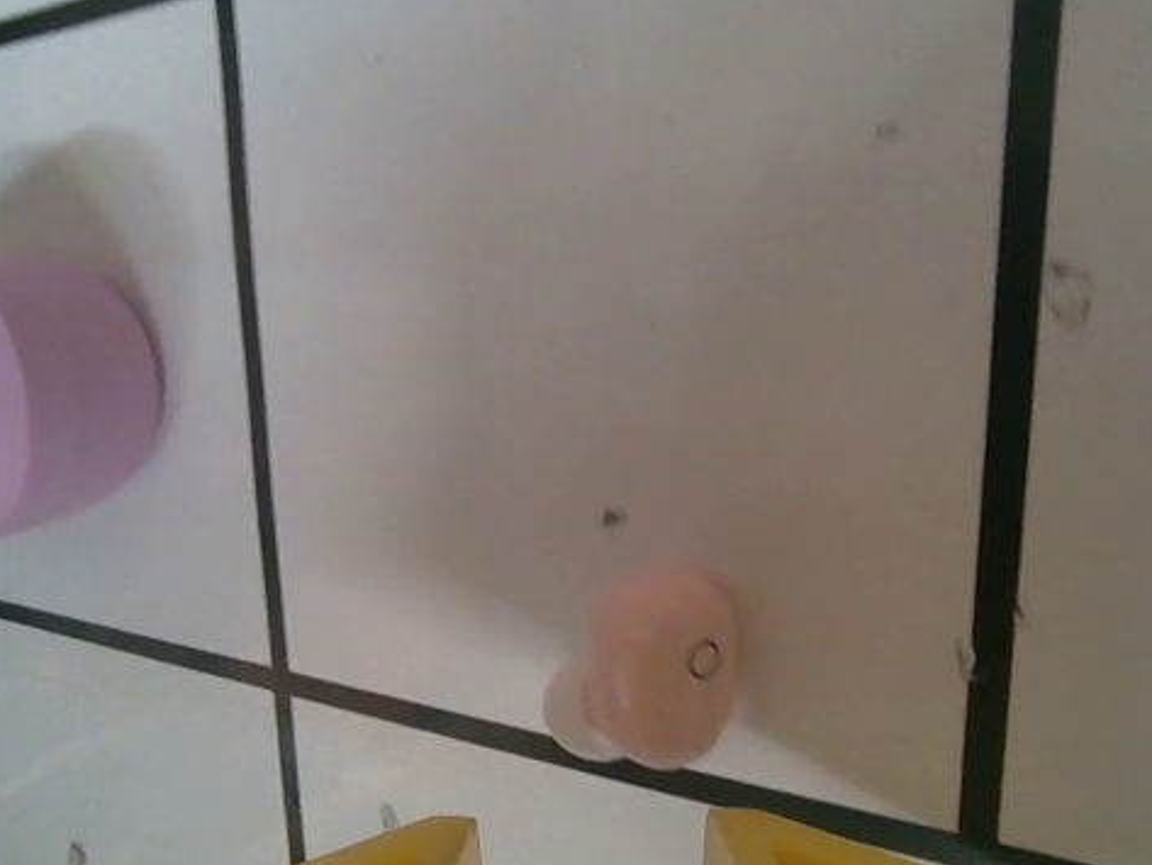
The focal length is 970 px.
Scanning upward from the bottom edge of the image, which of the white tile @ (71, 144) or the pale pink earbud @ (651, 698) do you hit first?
the pale pink earbud

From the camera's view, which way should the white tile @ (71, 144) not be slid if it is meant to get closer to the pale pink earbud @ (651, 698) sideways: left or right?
left

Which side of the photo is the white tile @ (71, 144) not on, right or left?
right

